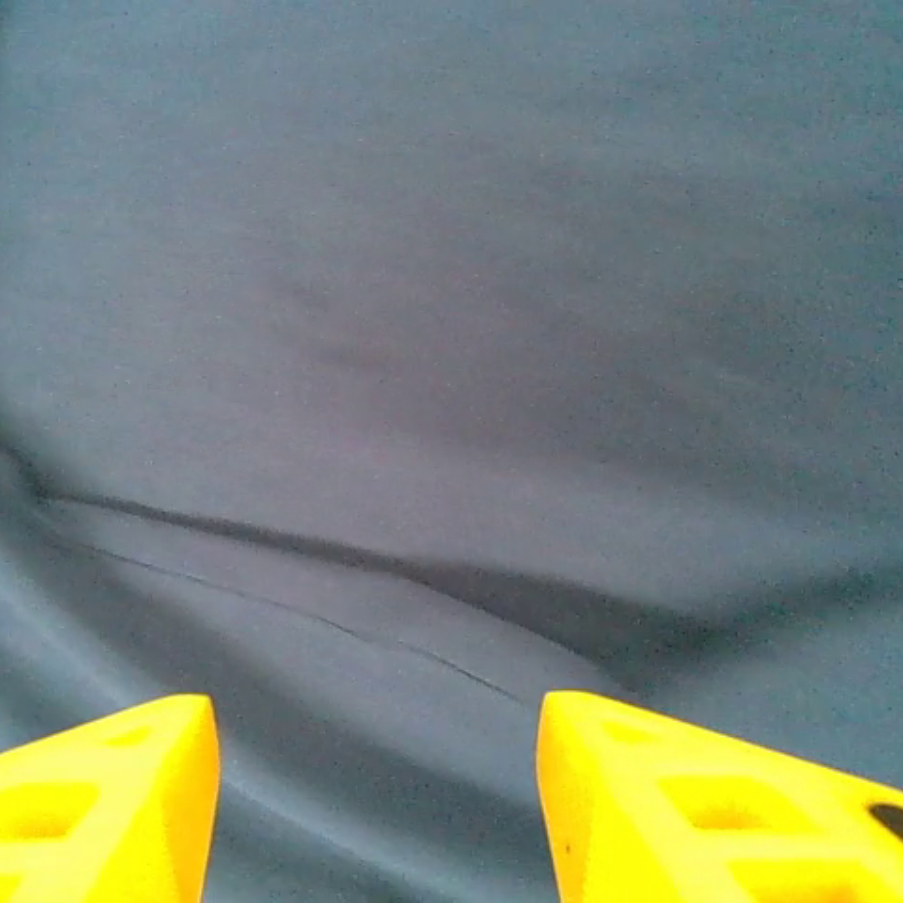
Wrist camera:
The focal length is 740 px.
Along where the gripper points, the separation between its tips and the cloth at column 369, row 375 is 0.095m.
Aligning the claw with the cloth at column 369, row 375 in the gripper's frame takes 0.001m left and 0.013m up.
